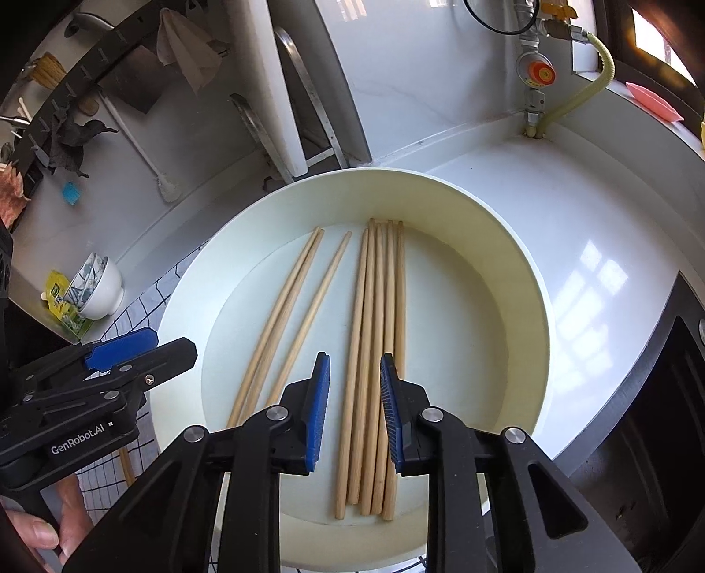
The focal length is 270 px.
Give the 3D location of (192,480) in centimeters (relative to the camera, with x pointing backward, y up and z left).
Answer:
(-4.8, -4.5, 4.1)

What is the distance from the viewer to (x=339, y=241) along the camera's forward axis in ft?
0.845

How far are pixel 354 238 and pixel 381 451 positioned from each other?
0.185 metres

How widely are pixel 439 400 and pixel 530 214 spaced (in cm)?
22.7

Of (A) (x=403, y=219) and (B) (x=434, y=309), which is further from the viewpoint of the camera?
(A) (x=403, y=219)

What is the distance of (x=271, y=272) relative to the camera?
264mm

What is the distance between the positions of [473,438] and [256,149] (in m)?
0.542

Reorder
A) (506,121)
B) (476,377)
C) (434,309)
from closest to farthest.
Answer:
(476,377) → (434,309) → (506,121)

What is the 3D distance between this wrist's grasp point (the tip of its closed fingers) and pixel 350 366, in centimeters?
5.9

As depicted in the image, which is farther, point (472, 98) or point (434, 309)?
point (472, 98)

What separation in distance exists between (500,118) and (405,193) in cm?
26.7

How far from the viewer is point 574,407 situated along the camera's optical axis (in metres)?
0.146

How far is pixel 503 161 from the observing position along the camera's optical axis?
0.296 meters

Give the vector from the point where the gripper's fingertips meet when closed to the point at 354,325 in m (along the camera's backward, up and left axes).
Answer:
(-0.074, 0.018, 0.001)

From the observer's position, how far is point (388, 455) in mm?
149

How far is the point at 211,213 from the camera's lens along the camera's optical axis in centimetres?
43.6

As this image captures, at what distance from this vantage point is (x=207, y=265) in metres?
0.237

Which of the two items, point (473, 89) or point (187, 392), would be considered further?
point (473, 89)

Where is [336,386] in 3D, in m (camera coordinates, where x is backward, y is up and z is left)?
(-0.188, -0.061, 0.013)

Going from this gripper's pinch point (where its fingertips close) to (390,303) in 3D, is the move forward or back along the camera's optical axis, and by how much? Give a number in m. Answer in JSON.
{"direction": "forward", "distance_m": 0.074}

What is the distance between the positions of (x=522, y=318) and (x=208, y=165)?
539mm

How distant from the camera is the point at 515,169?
0.928 ft

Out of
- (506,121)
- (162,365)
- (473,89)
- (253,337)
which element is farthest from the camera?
(506,121)

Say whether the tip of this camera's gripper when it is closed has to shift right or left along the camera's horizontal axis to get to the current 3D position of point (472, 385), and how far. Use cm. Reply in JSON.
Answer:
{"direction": "right", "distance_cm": 7.8}

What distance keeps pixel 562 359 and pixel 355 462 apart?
0.176 m

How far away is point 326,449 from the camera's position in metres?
0.165

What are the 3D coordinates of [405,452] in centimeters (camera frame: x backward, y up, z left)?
(-6.5, -4.2, -1.4)
